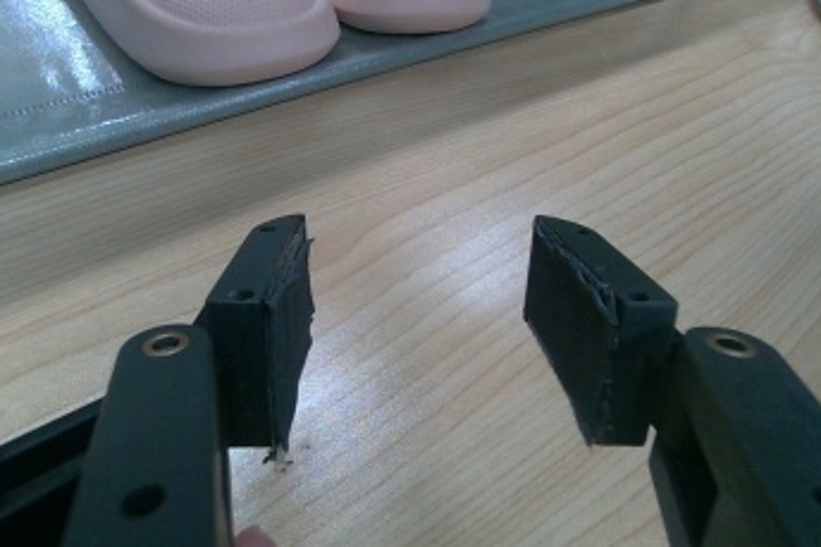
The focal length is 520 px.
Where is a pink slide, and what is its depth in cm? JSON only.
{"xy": [213, 32], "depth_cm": 17.9}
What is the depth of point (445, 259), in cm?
18.5
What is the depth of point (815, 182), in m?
0.257
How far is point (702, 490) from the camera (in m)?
0.066
